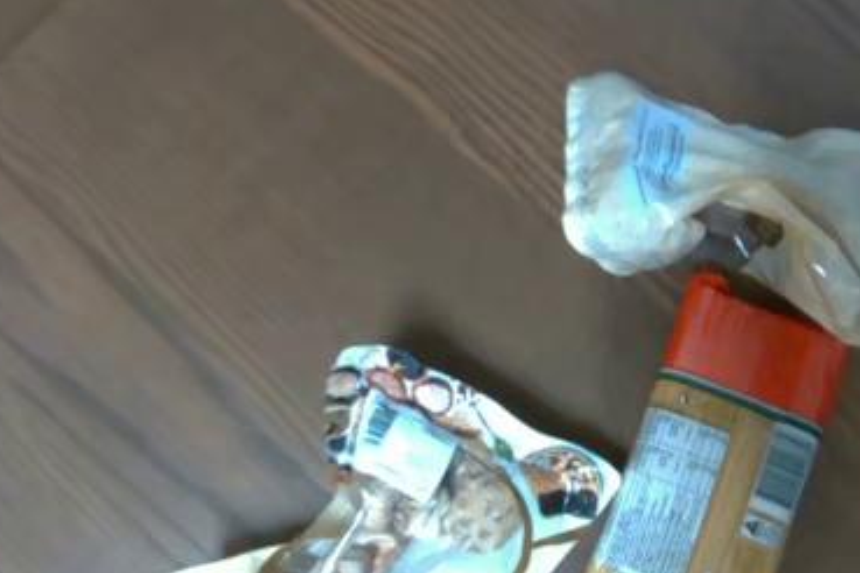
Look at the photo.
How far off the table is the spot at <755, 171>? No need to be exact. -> About 0.05 meters
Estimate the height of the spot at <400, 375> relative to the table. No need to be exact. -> About 0.05 meters
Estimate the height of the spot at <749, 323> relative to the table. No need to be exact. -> About 0.03 meters
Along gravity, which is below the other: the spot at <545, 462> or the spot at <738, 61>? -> The spot at <738, 61>
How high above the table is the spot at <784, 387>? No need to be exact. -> About 0.03 meters
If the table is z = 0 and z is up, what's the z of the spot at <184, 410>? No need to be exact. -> About 0.00 meters
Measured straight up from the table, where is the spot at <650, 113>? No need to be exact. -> About 0.04 meters
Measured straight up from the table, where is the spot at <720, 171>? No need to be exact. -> About 0.05 meters
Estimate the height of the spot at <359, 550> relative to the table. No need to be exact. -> About 0.03 meters
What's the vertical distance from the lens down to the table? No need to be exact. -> About 0.41 meters
